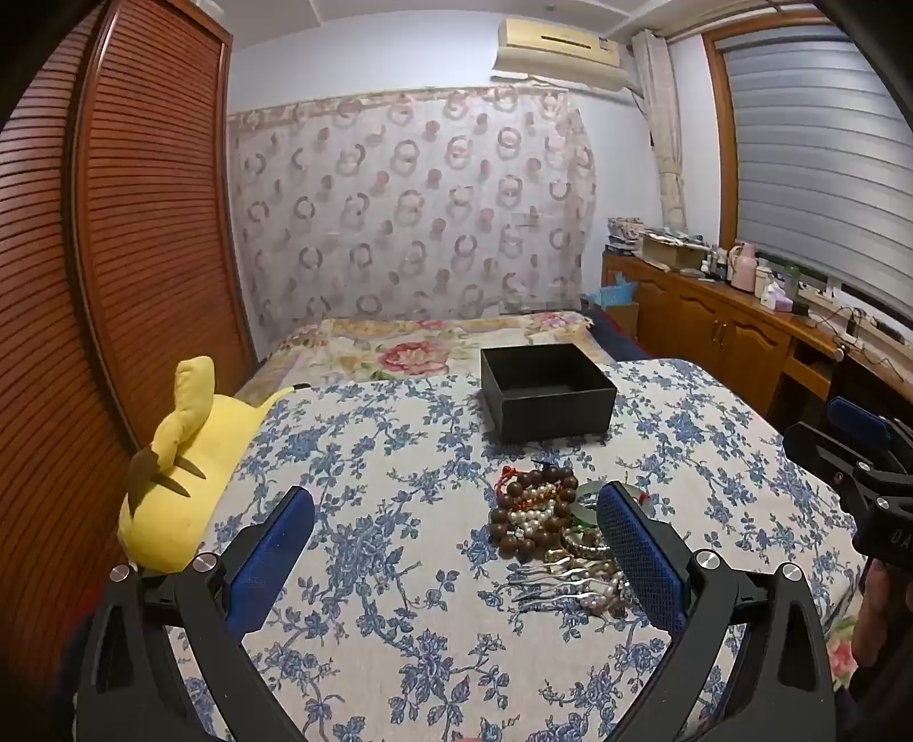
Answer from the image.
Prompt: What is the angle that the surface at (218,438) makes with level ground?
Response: About 36 degrees

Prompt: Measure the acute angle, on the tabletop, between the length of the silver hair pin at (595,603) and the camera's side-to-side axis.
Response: About 11 degrees

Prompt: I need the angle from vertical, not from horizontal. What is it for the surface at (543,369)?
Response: About 9 degrees

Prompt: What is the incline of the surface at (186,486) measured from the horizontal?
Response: About 36 degrees

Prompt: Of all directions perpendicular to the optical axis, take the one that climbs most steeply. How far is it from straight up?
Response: About 27 degrees

